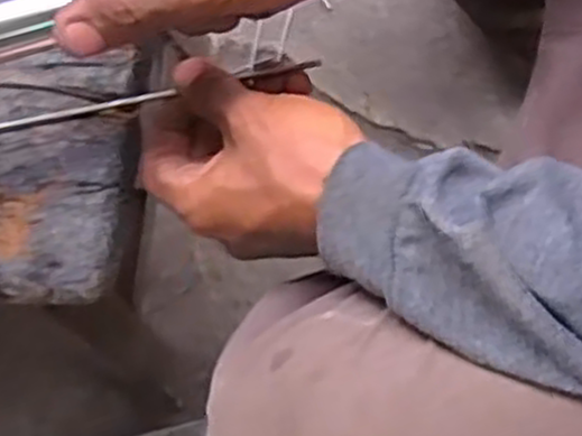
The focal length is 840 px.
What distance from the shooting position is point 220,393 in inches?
13.55

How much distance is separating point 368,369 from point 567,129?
0.480 ft

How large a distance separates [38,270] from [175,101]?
0.099m

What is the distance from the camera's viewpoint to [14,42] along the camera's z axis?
1.130ft

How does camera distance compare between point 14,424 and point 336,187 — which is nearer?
point 336,187

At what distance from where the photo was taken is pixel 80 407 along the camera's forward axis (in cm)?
80.0

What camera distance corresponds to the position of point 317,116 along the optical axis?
1.150 ft

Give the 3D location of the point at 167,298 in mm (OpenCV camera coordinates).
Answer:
(-110, 74, 802)

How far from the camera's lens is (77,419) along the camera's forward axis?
79.0 centimetres

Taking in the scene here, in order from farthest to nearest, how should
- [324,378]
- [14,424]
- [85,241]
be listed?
[14,424], [85,241], [324,378]

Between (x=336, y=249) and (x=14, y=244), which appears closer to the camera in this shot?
(x=336, y=249)

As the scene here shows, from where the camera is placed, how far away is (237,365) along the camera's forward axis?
0.349 metres

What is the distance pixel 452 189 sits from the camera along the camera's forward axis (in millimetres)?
322

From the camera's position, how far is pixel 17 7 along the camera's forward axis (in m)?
0.339

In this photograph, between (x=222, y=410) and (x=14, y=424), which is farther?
(x=14, y=424)

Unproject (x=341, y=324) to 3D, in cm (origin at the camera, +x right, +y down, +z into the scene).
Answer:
(2.1, 4.2, 33.6)

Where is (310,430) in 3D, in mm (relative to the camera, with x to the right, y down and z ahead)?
(8, 79, 317)

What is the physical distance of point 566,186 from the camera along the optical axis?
0.301 meters

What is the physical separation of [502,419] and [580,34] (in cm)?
18.0

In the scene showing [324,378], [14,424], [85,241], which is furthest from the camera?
[14,424]

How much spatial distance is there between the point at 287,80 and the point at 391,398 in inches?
6.72

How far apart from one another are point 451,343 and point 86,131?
208 mm

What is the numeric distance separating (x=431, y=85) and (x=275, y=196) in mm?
514
